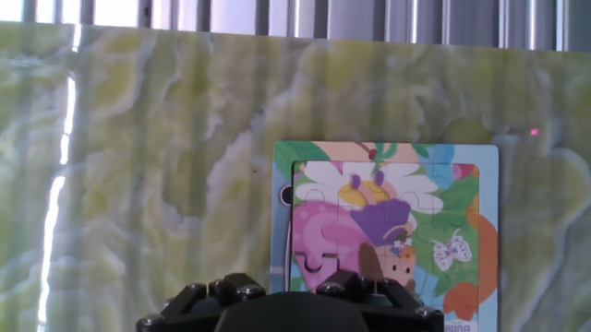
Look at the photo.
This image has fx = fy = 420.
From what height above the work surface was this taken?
27.9 cm.
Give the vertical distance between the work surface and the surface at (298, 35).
0.0 cm.
